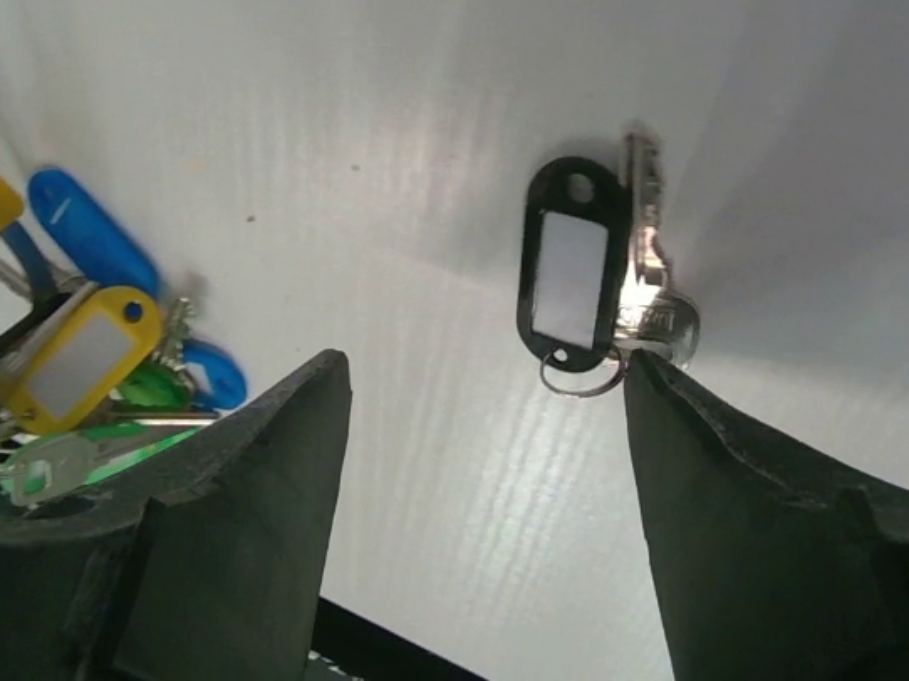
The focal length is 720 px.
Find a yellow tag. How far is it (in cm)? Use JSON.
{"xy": [94, 349], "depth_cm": 19.5}
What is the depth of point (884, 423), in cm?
14.2
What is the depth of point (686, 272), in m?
0.141
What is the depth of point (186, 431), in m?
0.217
